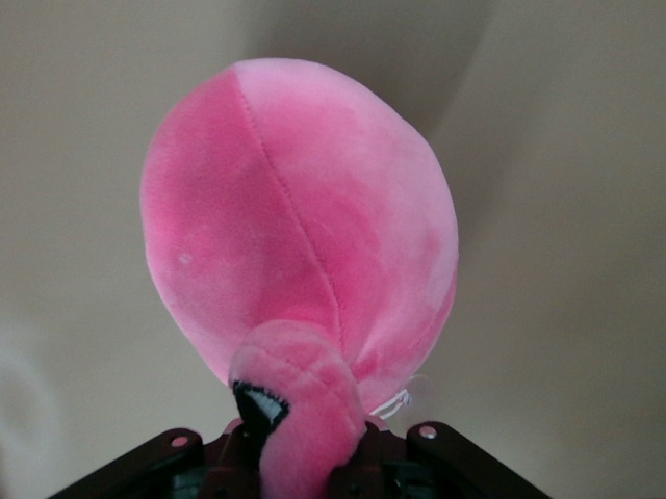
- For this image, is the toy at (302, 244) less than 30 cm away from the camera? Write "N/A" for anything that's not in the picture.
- Yes.
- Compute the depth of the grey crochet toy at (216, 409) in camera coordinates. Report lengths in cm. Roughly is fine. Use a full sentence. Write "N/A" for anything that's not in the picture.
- N/A
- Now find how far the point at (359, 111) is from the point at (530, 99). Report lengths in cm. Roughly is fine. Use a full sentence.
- The direct distance between the point at (530, 99) and the point at (359, 111) works out to 22 cm.
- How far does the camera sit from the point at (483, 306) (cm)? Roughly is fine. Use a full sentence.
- In this image, the depth of the point at (483, 306) is roughly 45 cm.
